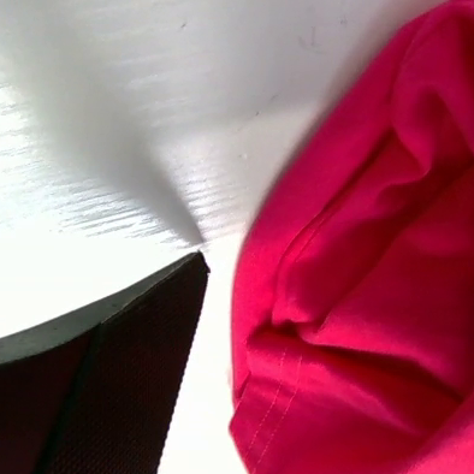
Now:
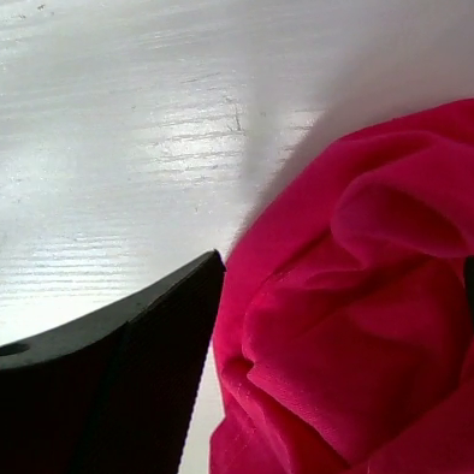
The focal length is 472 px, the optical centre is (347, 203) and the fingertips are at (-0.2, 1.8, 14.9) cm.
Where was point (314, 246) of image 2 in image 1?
[374, 159]
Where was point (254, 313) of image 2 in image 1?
[294, 267]
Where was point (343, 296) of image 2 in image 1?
[402, 216]
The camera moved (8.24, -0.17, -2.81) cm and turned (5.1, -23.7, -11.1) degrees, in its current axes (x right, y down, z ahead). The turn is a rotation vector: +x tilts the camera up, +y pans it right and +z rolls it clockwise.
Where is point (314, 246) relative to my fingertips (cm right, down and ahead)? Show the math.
Same point in image 1: (374, 159)
Lens distortion: small
Corrected for the turn = (374, 159) rotated by (-5.1, 23.7, 11.1) degrees = (591, 226)
Shift in x = 591 - 314 = 277 px
Pixels from centre = 591 - 347 = 244 px
Depth = (focal length * move right - pixels from centre * move ahead) / shift = (472 * 8.24 - 244 * (-2.81)) / 277 = (3889.28 - (-685.64)) / 277 = 4574.92 / 277 = 16.5 cm
Right of the camera = (x - centre x) * depth / focal length = (314 - 347) * 16.5 / 472 = -1.2 cm
Down from the camera = (y - centre y) * depth / focal length = (246 - 203) * 16.5 / 472 = 1.5 cm
From the fingertips = (right, down, depth) - fingertips = (-1.2, 1.5, 16.5) - (-0.2, 1.8, 14.9) = (-1.0, -0.3, 1.6) cm
Between the fingers? maybe
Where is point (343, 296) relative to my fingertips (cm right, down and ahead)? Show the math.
Same point in image 1: (402, 216)
Lens distortion: small
Corrected for the turn = (402, 216) rotated by (-5.1, 23.7, 11.1) degrees = (615, 297)
Shift in x = 615 - 343 = 272 px
Pixels from centre = 615 - 347 = 268 px
Depth = (focal length * move right - pixels from centre * move ahead) / shift = (472 * 8.24 - 268 * (-2.81)) / 272 = (3889.28 - (-753.08)) / 272 = 4642.36 / 272 = 17.1 cm
Right of the camera = (x - centre x) * depth / focal length = (343 - 347) * 17.1 / 472 = -0.1 cm
Down from the camera = (y - centre y) * depth / focal length = (296 - 203) * 17.1 / 472 = 3.4 cm
From the fingertips = (right, down, depth) - fingertips = (-0.1, 3.4, 17.1) - (-0.2, 1.8, 14.9) = (0.1, 1.6, 2.2) cm
Between the fingers? no
